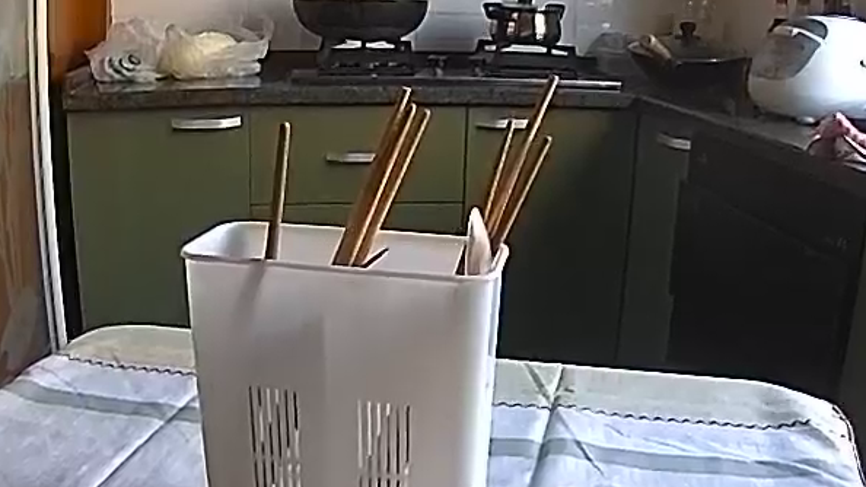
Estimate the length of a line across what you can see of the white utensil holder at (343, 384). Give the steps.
Actual size ≈ 13.6 cm
Edge pixels: (199, 385), (490, 410)
Apparent size = √((490 − 199)² + (410 − 385)²) = 292 px
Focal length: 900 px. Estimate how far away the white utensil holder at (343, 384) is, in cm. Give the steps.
Depth = focal length × actual size ÷ apparent size = 900 × 13.6 ÷ 292 = 41.9 cm
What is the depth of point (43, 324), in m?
1.725
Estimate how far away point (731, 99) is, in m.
1.858
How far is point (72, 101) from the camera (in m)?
1.755
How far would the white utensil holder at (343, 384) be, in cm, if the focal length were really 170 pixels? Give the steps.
Depth = focal length × actual size ÷ apparent size = 170 × 13.6 ÷ 292 = 7.9 cm
